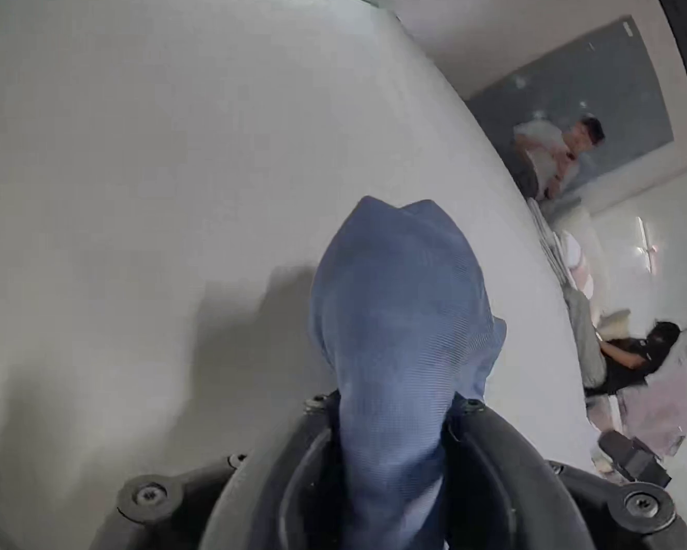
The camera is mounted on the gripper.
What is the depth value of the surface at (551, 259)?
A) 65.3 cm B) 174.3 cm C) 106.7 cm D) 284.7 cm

C

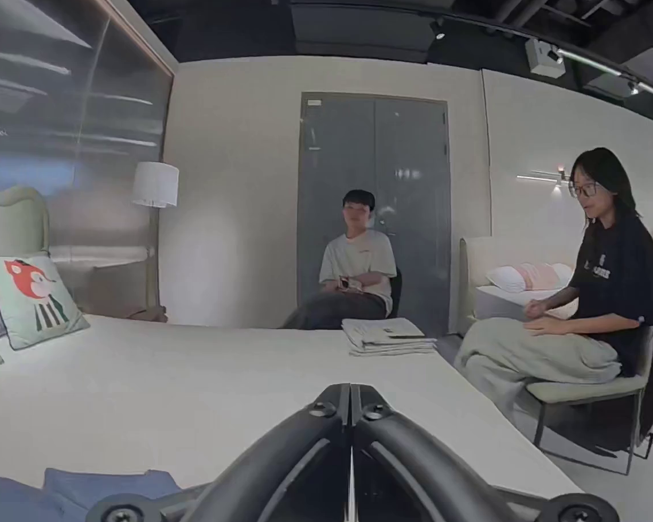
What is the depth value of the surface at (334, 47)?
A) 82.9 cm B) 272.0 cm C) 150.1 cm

B

